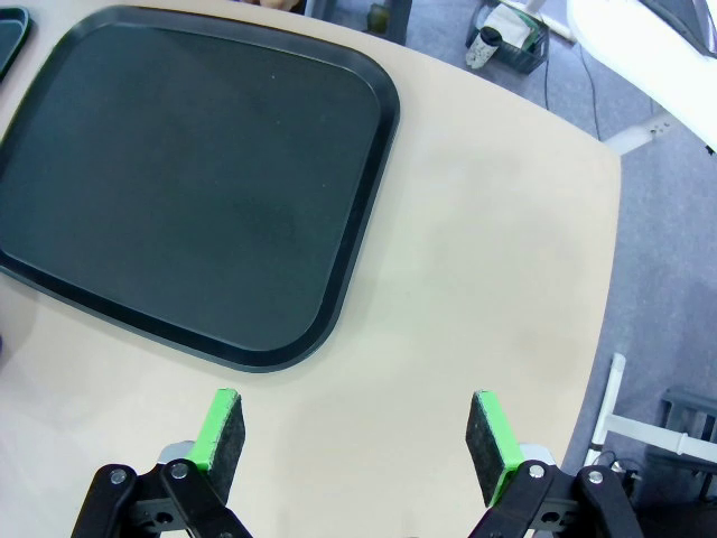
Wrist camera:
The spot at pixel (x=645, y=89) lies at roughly 38 centimeters from the camera.
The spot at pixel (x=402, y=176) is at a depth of 31 centimeters.
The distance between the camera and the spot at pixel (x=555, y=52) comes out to 133 centimeters.
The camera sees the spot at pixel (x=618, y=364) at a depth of 122 centimeters.
